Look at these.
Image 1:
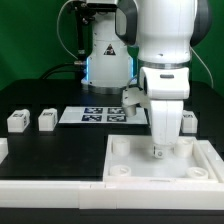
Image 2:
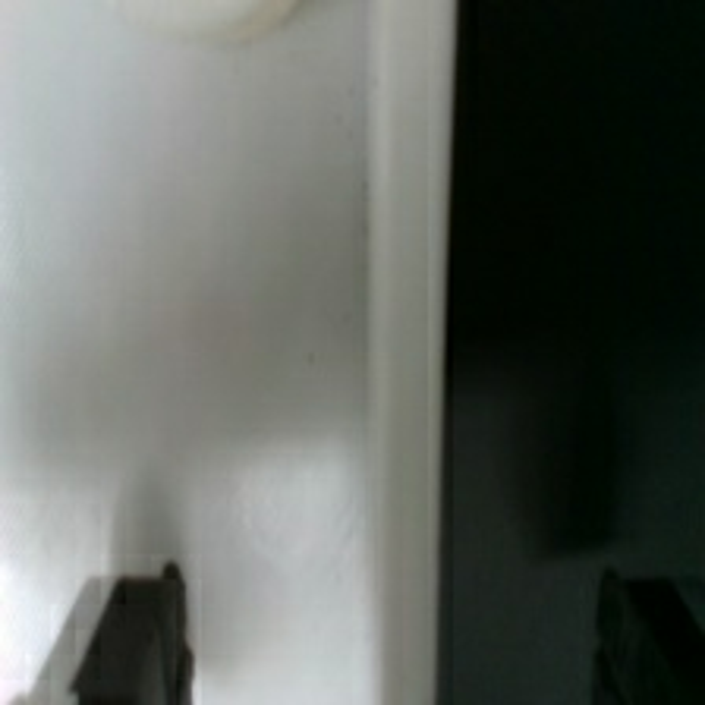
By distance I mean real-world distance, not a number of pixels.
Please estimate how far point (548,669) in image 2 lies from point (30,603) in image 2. ~10.6 cm
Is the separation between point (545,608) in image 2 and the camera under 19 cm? Yes
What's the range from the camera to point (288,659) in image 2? ~10.3 cm
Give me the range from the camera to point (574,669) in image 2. ~10.7 cm
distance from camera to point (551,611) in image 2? ~10.4 cm
